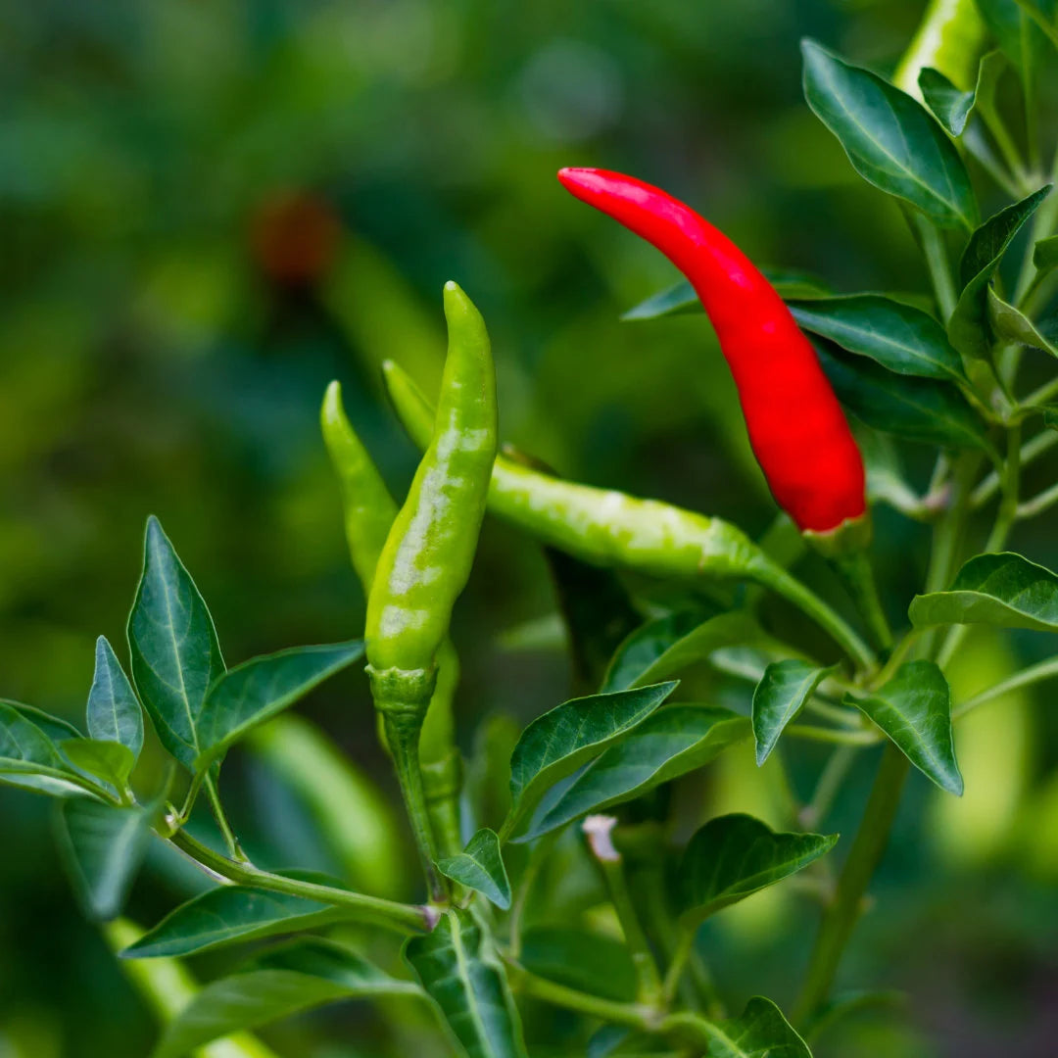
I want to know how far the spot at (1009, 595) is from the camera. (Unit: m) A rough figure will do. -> Depth: 0.23 meters.
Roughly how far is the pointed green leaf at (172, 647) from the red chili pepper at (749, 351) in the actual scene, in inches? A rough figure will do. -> They're about 3 inches apart.
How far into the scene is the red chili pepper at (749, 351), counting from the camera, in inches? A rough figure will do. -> 10 inches.
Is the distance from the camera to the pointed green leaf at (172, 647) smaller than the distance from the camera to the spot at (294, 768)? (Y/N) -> Y
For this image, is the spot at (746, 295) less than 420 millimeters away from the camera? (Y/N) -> Y
